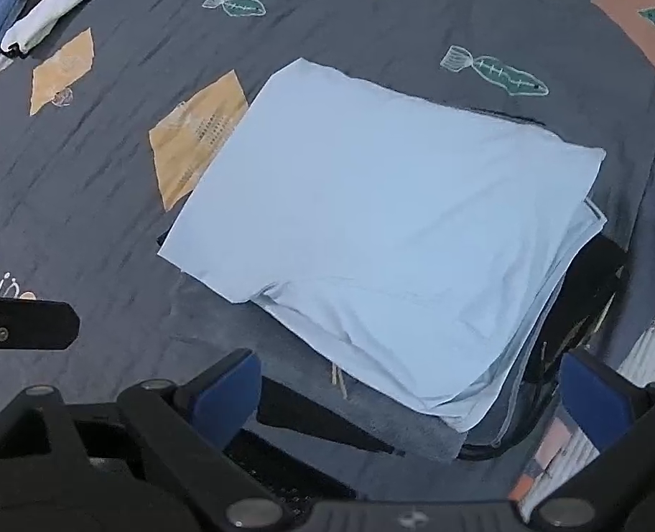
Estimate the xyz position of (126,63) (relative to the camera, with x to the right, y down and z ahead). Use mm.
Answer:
(-409, -386, 955)

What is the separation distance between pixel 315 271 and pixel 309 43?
53.1 cm

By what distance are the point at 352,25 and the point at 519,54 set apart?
0.278 m

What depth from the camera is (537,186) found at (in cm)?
40.4

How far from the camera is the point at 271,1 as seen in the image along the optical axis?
2.902 ft

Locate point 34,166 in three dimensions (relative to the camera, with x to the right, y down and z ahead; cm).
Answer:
(-57.9, -18.1, 92.7)

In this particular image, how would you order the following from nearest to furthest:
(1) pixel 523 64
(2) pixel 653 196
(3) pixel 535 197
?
(3) pixel 535 197
(2) pixel 653 196
(1) pixel 523 64

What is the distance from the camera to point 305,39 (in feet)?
2.690

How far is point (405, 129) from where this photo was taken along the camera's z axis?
0.438 m

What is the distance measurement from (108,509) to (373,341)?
352mm

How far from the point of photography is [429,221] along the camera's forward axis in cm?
40.9

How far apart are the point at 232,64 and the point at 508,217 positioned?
2.030ft

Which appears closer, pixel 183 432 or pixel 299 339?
pixel 183 432

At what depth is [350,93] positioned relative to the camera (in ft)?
1.543

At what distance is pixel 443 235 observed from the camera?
40.5 centimetres

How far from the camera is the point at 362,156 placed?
1.443 feet

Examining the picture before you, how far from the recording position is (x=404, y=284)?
404 millimetres

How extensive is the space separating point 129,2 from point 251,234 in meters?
0.915

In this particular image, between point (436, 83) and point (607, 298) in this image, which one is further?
point (436, 83)

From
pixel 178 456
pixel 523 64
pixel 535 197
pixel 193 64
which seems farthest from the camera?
pixel 193 64

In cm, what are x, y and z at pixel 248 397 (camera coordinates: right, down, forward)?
(-1.9, 3.0, 12.2)

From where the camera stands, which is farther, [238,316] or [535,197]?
[238,316]

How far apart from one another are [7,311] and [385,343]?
28.3 centimetres
